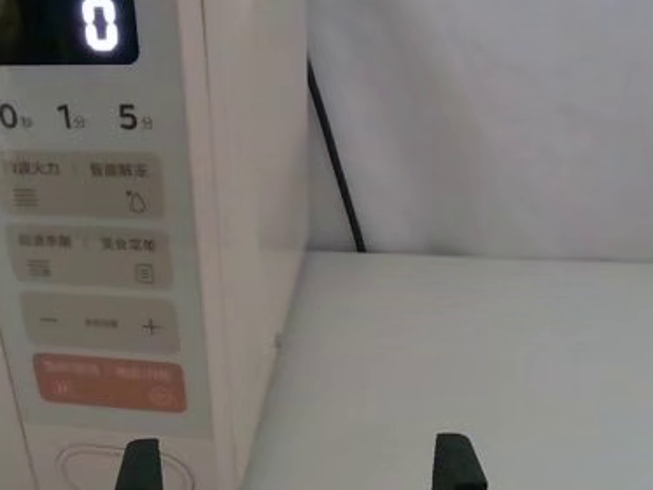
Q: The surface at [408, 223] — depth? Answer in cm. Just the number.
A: 53.8
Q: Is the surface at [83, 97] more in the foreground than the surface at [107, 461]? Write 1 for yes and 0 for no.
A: 1
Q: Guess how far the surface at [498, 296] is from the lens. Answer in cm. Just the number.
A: 48.6
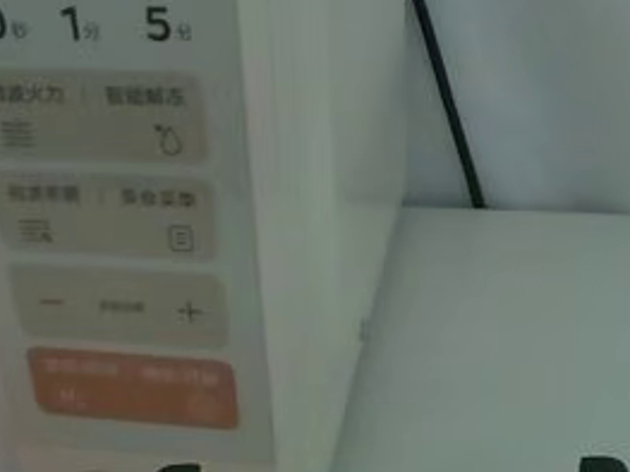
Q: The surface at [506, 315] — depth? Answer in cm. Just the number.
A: 44.3
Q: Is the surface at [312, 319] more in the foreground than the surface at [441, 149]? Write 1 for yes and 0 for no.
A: 1
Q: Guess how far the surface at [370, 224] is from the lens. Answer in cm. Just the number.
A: 40.1
